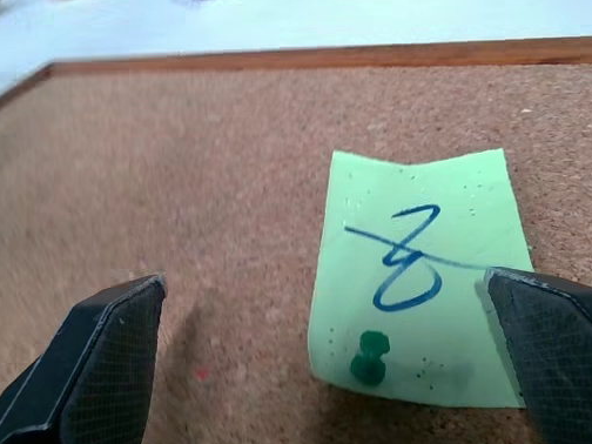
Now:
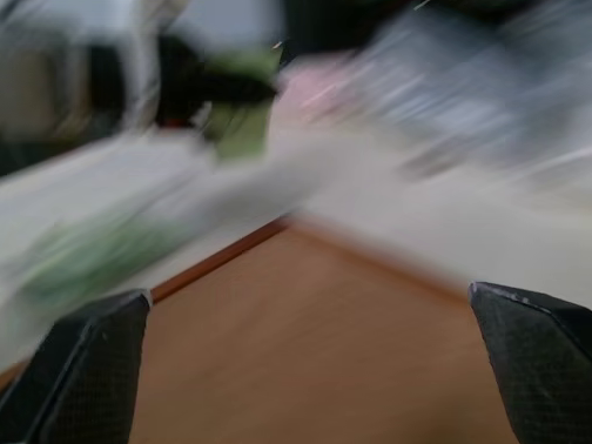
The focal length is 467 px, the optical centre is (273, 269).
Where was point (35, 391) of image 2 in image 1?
on the gripper
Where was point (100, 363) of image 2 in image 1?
on the gripper
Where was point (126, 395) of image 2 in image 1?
on the gripper
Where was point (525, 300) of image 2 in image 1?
on the gripper
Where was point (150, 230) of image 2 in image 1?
out of view
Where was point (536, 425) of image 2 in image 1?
on the gripper
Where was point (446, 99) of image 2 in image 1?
out of view
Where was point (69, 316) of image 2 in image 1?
on the gripper
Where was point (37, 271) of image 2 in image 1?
out of view
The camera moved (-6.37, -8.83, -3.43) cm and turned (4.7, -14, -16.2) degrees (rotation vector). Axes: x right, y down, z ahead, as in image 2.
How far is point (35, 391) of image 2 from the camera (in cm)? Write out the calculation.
In image 1: it moves with the camera, so can't triangulate
Depth by eye: about 6.0 cm
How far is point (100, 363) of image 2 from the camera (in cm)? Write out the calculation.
In image 1: it moves with the camera, so can't triangulate
Depth by eye: about 7.2 cm
